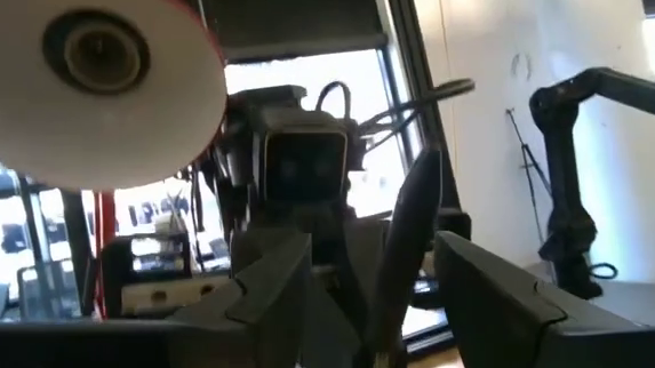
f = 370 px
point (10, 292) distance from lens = 2.08 m
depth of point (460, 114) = 2.85 m
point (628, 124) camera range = 2.44 m
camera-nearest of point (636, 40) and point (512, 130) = Point (636, 40)
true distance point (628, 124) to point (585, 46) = 0.62 m
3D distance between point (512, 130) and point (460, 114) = 0.47 m
